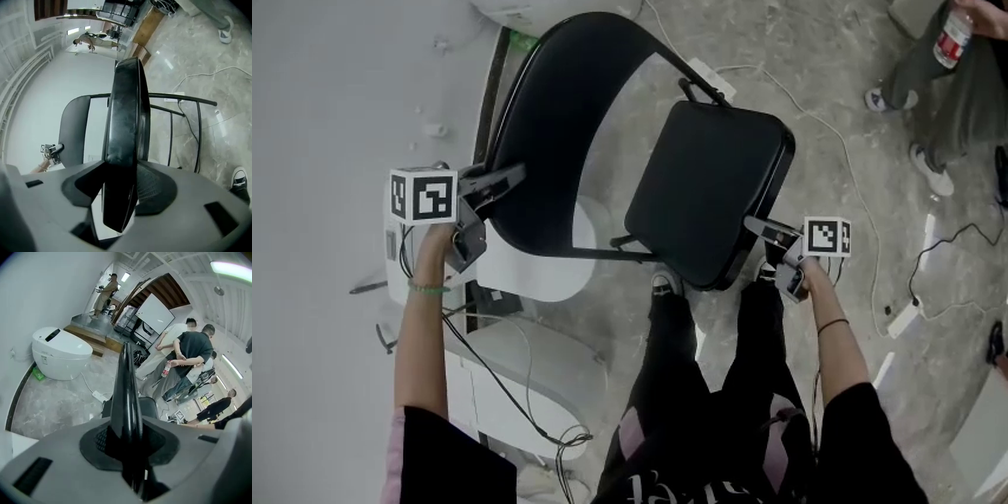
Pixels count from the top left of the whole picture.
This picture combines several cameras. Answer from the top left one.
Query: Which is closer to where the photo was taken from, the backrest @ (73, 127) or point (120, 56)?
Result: backrest @ (73, 127)
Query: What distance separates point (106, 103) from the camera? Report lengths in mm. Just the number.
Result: 1523
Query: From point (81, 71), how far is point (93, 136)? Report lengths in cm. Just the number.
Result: 182.4
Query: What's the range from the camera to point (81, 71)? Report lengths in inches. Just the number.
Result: 60.0
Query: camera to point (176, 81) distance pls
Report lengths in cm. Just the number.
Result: 65.3
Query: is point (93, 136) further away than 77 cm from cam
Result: yes
